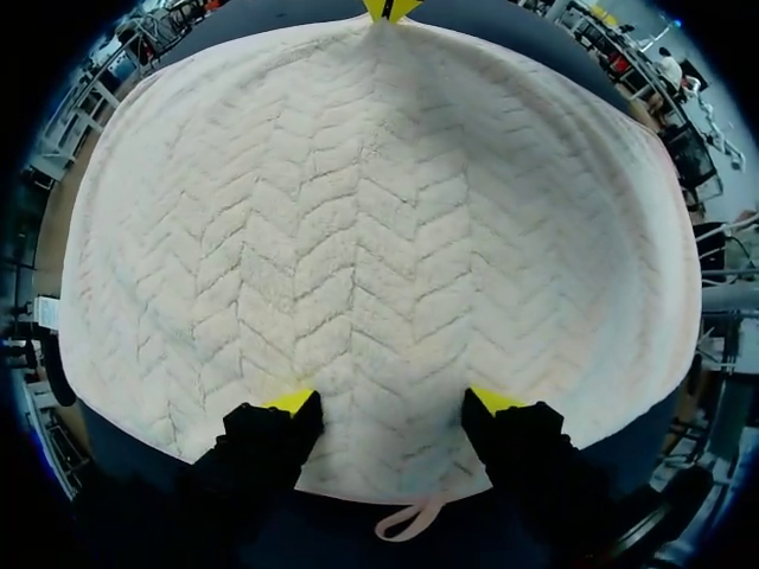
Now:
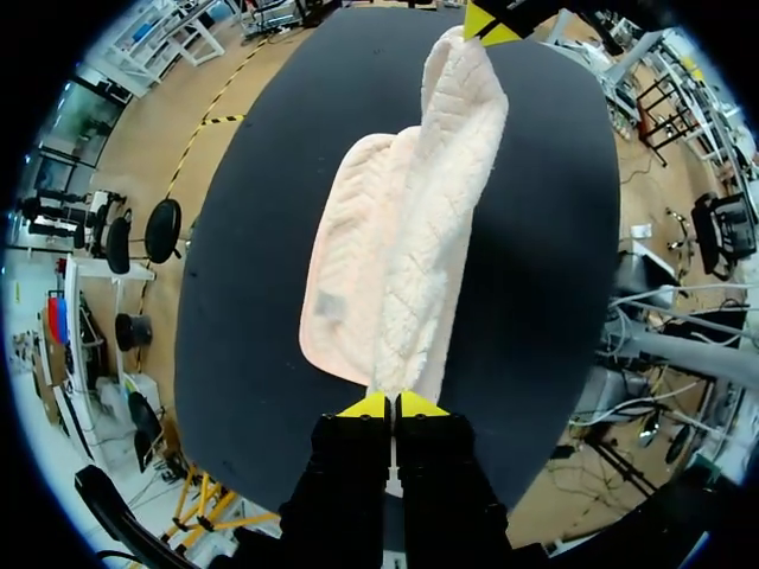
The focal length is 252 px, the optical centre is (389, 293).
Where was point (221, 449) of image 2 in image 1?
out of view
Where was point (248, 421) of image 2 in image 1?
out of view
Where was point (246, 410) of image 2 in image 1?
out of view
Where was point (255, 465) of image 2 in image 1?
out of view
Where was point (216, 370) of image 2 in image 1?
out of view
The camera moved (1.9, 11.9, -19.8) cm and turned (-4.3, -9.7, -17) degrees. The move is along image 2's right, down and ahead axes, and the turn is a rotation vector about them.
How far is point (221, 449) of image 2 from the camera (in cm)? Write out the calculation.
Match in image 1: out of view, so can't triangulate
Depth ≈ 31.5 cm
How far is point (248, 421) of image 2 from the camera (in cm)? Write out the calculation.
Match in image 1: out of view, so can't triangulate
Depth ≈ 31.0 cm
